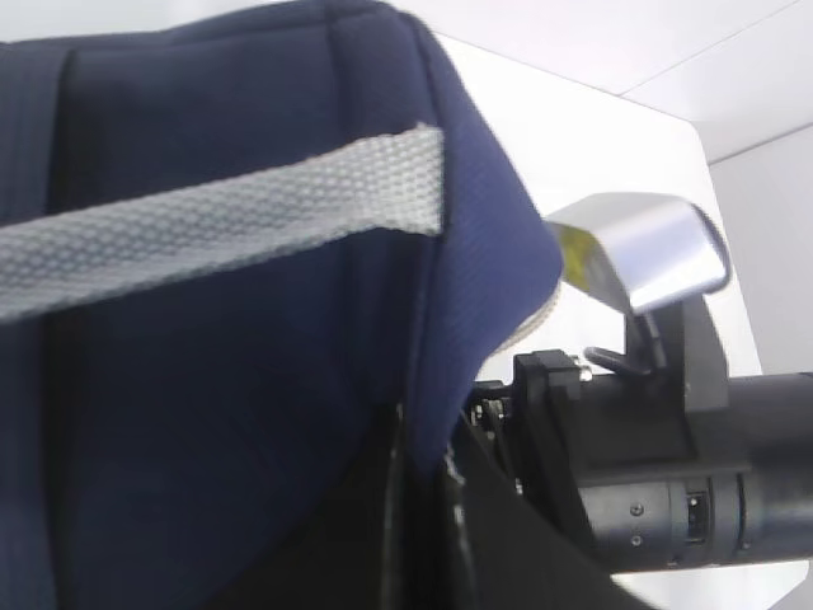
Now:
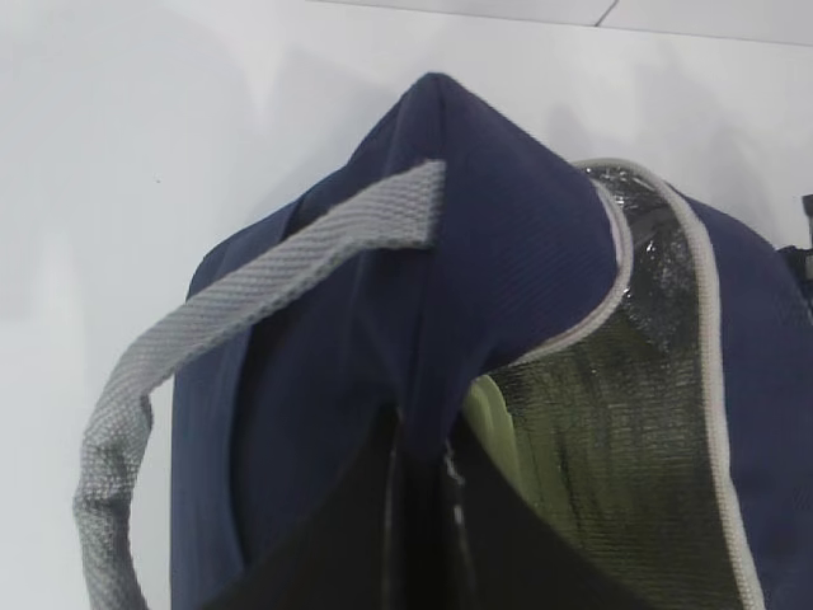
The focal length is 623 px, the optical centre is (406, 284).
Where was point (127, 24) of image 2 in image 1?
out of view
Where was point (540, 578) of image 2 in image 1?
on the gripper
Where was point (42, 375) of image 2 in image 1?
out of view
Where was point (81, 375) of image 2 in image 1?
out of view
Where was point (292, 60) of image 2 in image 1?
out of view
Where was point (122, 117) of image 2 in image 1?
out of view
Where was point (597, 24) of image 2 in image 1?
out of view
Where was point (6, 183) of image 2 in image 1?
out of view
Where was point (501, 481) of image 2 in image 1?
on the gripper
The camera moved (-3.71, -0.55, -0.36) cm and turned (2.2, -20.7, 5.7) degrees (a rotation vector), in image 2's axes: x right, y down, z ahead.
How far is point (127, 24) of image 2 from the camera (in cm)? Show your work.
Match in image 1: out of view, so can't triangulate
Estimated depth ≈ 39.3 cm
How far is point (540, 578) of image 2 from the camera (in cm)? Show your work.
Match in image 1: it moves with the camera, so can't triangulate
Estimated depth ≈ 6.5 cm
